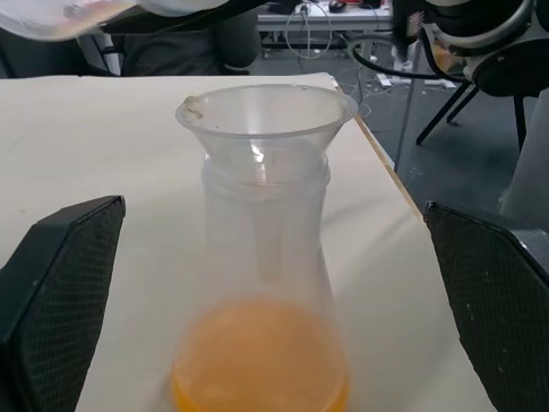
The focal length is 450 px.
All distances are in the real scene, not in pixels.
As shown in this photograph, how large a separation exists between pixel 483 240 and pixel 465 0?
0.245 metres

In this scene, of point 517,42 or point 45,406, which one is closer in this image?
point 45,406

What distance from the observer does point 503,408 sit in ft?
0.250

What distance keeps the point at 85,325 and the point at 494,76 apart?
1.096 ft

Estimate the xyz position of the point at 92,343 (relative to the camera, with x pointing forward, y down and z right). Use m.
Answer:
(0.078, 0.025, -0.033)

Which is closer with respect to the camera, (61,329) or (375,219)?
(61,329)

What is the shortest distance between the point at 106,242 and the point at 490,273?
2.80 inches

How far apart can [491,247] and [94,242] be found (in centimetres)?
7.0

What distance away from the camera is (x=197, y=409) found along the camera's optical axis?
19.3cm

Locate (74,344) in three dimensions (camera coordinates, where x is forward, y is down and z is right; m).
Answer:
(0.070, 0.022, -0.032)

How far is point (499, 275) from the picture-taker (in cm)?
7.7

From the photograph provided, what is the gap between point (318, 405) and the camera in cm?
19.7

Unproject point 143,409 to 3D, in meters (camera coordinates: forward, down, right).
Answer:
(0.193, 0.088, -0.057)

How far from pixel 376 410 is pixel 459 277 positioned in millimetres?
131

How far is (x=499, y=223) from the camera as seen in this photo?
8.0 cm

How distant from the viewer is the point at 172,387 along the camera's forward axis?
0.201 metres

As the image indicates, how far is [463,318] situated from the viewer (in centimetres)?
8.8

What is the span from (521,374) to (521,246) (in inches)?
0.77

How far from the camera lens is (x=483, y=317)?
0.266 ft

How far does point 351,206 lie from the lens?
348 mm
